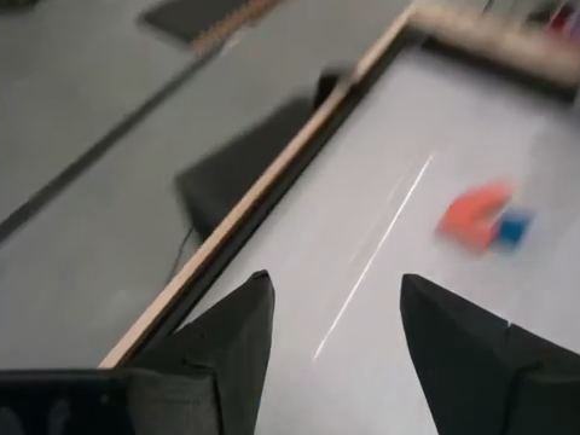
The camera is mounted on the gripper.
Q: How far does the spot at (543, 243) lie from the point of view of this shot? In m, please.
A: The spot at (543, 243) sits about 0.464 m away.
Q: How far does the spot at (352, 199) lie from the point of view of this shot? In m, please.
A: The spot at (352, 199) sits about 0.504 m away.
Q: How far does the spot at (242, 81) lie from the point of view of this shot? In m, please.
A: The spot at (242, 81) sits about 1.892 m away.
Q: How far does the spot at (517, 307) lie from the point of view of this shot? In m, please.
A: The spot at (517, 307) sits about 0.423 m away.
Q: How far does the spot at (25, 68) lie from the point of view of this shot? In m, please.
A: The spot at (25, 68) sits about 1.998 m away.
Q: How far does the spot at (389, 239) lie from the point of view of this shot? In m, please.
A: The spot at (389, 239) sits about 0.472 m away.
